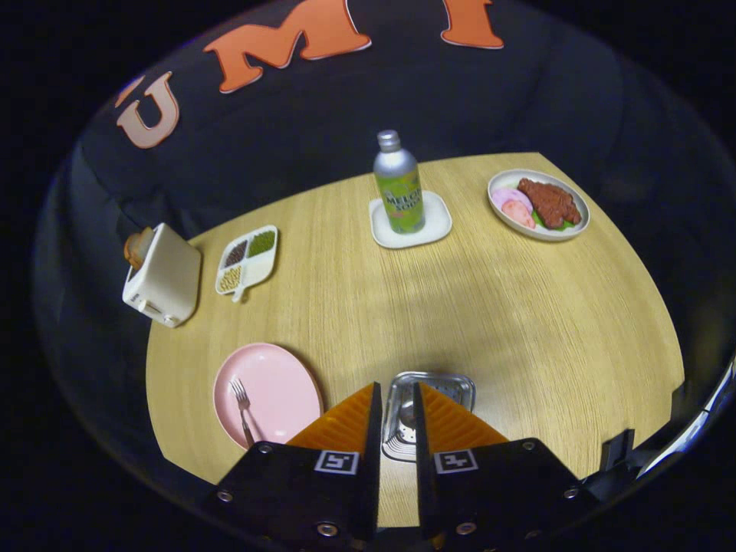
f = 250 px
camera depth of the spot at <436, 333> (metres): 0.30
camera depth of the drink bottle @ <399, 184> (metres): 0.31
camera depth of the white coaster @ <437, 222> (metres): 0.41
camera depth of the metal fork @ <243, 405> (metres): 0.30
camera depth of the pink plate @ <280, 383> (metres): 0.31
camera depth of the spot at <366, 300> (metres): 0.36
